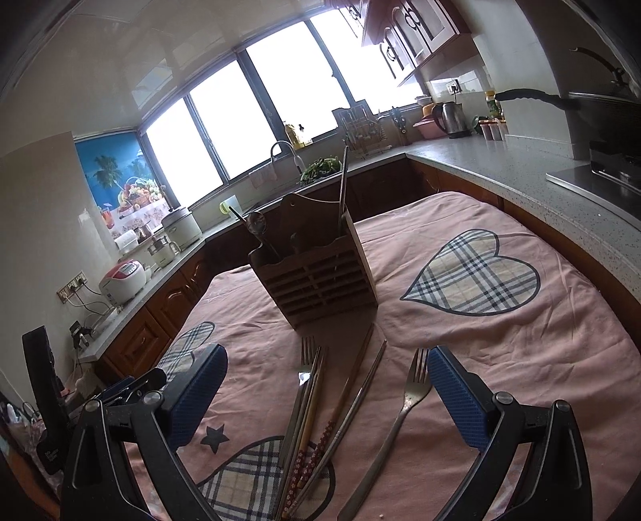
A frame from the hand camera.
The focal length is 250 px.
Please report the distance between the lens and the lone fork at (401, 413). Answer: 19.3 centimetres
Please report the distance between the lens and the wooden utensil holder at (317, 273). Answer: 32.9 centimetres
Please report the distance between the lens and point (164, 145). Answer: 187.7 centimetres
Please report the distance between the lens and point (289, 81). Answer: 159.2 centimetres
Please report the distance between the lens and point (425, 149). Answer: 104.1 centimetres
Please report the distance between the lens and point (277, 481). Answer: 17.4 centimetres
